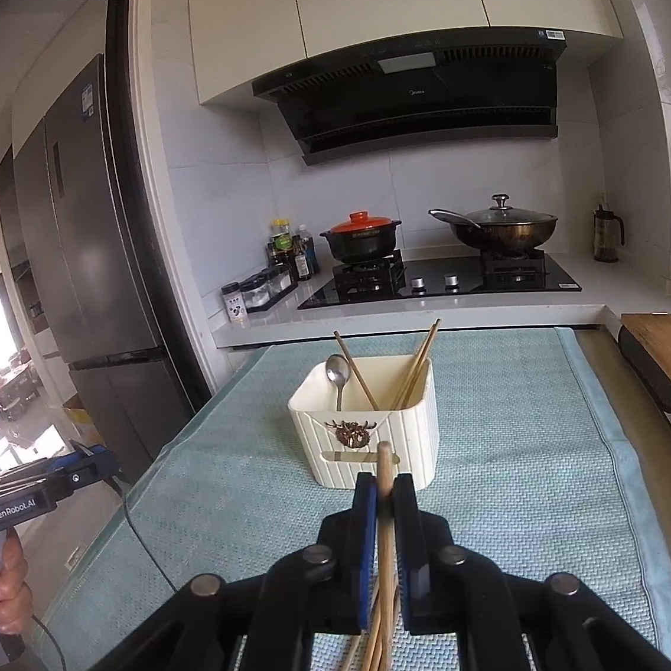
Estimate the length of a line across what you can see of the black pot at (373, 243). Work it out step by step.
Physical size: about 19.6 cm
Opposite edges: (330, 249), (395, 238)
Apparent size = sqrt((395 - 330)^2 + (249 - 238)^2) = 66 px
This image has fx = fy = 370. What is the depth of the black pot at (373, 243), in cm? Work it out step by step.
Depth = focal length * physical size / apparent size = 370 * 19.6 / 66 = 109.9 cm
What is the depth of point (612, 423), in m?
0.462
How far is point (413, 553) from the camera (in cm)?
7.6
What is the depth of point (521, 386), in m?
0.592
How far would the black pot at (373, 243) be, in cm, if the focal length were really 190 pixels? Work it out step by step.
Depth = focal length * physical size / apparent size = 190 * 19.6 / 66 = 56.4 cm
